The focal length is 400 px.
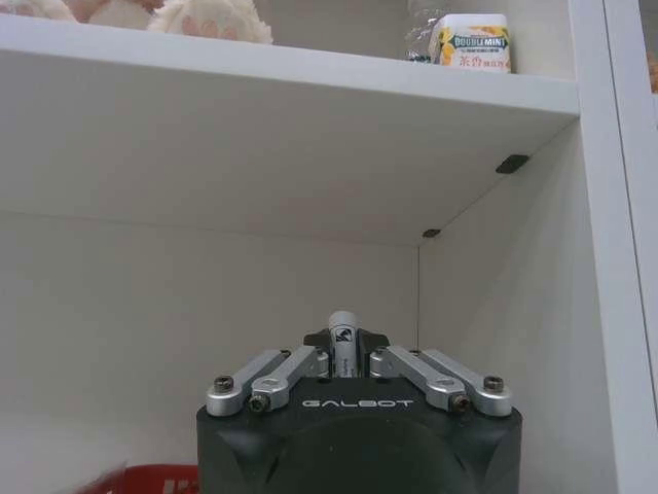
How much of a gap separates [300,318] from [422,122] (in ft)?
0.769

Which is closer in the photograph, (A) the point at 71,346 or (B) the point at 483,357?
(B) the point at 483,357

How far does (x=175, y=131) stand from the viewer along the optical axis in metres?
0.219

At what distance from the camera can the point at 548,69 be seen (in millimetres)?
209

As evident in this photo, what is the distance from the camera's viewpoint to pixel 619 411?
15.1cm

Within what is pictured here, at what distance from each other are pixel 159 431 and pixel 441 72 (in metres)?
0.349

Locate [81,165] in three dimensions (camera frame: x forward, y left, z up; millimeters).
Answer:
(268, 163, 57)

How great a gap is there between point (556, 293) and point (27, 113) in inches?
11.16

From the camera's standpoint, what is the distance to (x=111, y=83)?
0.599 feet

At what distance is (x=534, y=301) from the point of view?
20.5cm

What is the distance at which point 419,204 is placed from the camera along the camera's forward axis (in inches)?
11.66

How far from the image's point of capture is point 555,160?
0.648 feet

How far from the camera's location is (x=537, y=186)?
8.29 inches

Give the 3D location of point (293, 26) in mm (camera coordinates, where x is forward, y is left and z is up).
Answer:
(462, 35, 259)

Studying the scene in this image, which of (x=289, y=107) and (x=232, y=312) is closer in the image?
(x=289, y=107)

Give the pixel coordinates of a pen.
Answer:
(341, 331)

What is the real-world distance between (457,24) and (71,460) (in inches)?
17.32

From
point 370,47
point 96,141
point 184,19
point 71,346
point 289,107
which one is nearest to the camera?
point 289,107
